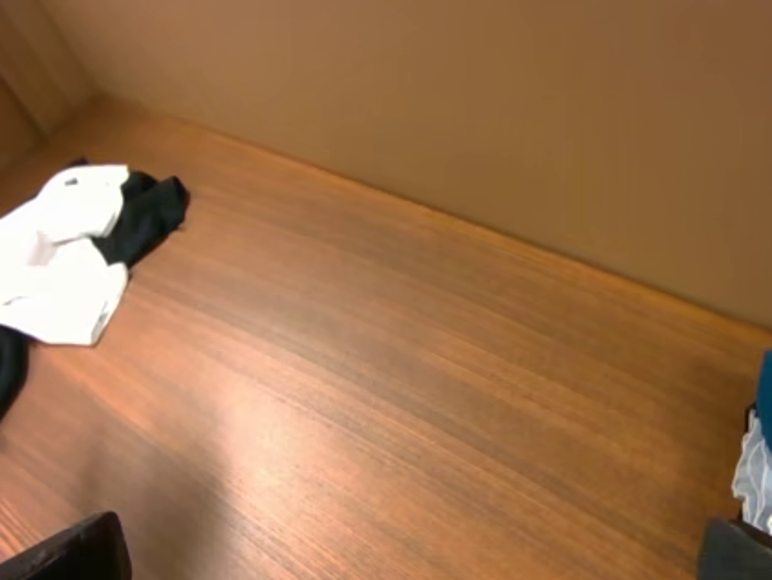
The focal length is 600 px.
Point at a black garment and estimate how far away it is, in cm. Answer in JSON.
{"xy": [152, 211], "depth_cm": 73.5}
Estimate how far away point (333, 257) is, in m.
0.674
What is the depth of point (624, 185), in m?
0.495
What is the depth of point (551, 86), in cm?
45.7
